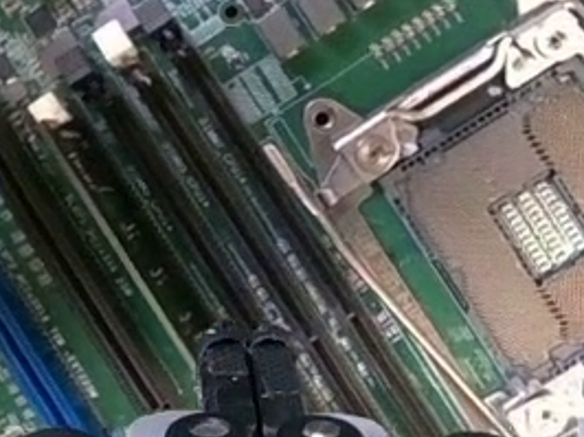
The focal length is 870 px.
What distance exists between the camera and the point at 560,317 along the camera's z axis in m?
0.206

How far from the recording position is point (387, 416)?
0.208m

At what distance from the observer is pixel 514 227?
20.4 cm

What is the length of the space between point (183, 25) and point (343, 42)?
3.7 cm

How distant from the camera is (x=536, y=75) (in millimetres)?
198

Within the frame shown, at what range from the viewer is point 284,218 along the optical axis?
19.8 centimetres

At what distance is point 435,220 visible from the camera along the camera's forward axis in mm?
202

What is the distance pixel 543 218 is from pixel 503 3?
49 millimetres

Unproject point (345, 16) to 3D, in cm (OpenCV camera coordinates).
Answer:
(1.2, -4.5, 19.3)

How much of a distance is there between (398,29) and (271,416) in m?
0.104

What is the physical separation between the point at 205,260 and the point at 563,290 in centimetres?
8.0

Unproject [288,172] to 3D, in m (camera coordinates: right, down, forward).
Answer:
(-0.001, -0.011, 0.201)

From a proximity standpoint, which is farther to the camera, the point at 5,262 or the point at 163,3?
the point at 5,262

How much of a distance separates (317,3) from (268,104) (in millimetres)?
26

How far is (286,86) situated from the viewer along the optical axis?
200mm

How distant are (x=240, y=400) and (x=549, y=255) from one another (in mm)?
100

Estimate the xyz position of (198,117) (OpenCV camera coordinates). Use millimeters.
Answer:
(-22, -24, 199)

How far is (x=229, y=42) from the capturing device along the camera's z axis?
199mm

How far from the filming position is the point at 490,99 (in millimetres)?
201
